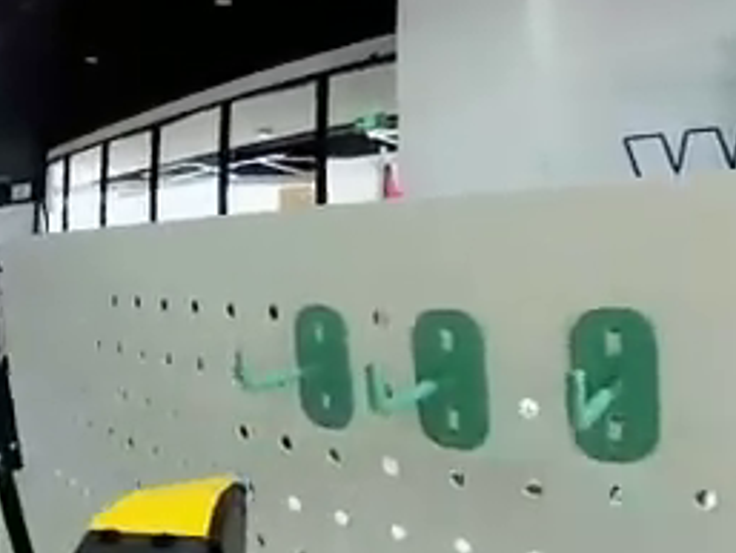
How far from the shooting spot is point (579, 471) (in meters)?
0.163

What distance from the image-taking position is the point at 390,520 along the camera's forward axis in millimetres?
206

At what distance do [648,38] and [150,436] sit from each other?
272.3 cm

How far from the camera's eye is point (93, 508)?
361mm

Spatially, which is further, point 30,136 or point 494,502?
point 30,136

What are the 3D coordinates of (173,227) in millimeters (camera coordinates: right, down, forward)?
(-91, -20, 272)

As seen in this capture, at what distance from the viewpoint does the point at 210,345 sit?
0.258m

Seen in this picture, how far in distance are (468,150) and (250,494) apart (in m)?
2.636

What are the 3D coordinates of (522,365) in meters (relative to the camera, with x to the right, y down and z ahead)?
(0.044, 0.026, 0.172)

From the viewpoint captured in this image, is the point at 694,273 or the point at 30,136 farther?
the point at 30,136

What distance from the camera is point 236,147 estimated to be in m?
4.743

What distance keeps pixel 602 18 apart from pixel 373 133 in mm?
1768

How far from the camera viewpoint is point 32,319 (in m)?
0.396

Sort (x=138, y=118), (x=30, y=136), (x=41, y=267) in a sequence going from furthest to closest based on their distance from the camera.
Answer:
(x=138, y=118)
(x=30, y=136)
(x=41, y=267)

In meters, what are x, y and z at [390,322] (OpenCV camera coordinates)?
(0.007, 0.015, 0.199)

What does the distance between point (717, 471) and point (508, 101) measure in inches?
105.59

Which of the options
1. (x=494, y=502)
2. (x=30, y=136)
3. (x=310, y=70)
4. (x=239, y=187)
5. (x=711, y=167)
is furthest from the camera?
(x=239, y=187)

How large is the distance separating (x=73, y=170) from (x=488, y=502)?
6.920 meters

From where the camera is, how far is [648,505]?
0.151 metres

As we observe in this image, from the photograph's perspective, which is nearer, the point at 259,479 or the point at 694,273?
the point at 694,273

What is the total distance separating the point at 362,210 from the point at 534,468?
100mm

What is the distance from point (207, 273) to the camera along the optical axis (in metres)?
0.257

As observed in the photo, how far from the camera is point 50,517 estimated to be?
42.2 cm
